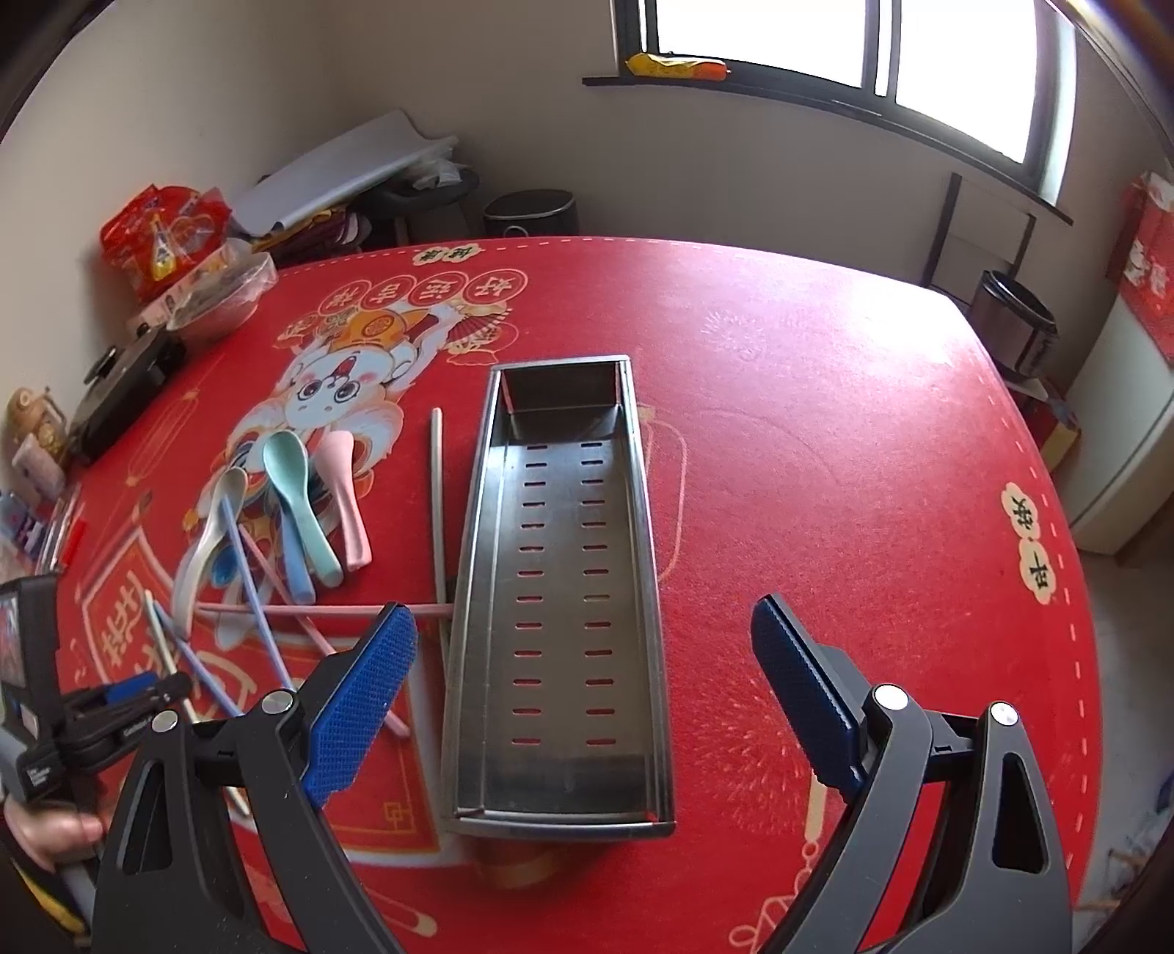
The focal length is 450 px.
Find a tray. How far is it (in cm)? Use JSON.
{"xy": [556, 707], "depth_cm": 20.9}
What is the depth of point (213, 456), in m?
0.346
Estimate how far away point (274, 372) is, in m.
0.415
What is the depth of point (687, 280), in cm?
44.1
